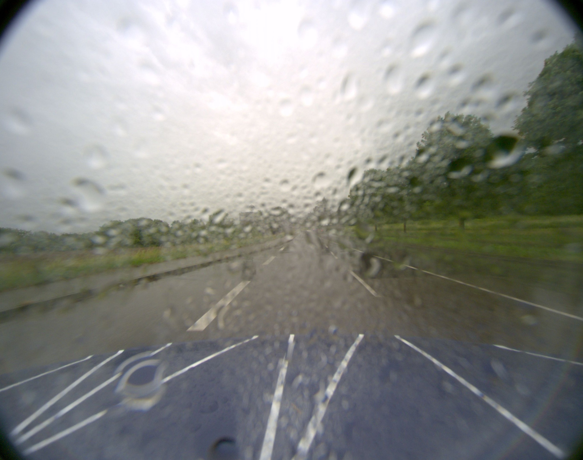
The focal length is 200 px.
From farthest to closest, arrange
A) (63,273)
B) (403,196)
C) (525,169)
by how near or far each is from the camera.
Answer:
(403,196), (525,169), (63,273)

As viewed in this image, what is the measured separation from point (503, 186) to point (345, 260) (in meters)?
15.9

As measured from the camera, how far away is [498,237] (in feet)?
54.6

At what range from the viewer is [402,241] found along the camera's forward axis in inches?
669

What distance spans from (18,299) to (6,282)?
1.51 m

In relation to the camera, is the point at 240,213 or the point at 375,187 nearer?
the point at 240,213

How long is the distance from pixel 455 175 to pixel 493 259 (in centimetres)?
1116

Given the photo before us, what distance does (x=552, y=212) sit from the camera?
47.9m

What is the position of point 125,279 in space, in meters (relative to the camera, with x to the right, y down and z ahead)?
(-5.30, 1.49, 6.49)

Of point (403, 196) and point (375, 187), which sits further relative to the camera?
point (375, 187)

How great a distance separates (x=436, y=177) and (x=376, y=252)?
21.4 meters

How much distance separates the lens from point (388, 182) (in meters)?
27.3

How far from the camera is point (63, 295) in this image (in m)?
5.56

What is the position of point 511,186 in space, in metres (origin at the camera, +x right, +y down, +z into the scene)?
(16.82, -3.54, 15.73)

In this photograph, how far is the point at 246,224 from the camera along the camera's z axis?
20.1 metres

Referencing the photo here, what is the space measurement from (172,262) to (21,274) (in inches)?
183

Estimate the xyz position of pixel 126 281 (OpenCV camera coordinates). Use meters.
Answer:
(-5.33, 1.59, 6.55)

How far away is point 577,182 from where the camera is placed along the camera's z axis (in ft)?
139

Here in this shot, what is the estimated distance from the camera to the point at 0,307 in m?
4.92

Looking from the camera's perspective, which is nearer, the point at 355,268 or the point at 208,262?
the point at 355,268

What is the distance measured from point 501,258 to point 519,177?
10.7 meters

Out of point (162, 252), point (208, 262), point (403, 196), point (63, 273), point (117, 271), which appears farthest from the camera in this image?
point (403, 196)

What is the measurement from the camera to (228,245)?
17.4 m
